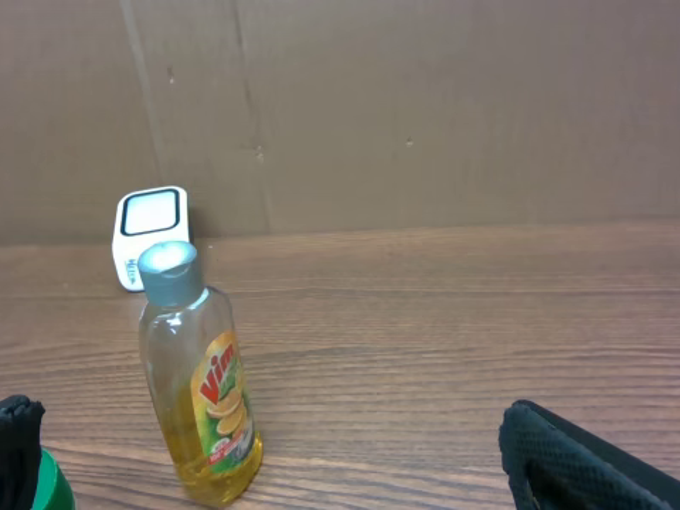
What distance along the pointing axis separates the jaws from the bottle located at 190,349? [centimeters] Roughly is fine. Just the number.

13

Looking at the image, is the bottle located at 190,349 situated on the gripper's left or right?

left

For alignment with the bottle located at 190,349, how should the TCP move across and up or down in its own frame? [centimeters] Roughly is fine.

5 left and 7 down

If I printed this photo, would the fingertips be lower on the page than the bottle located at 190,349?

yes

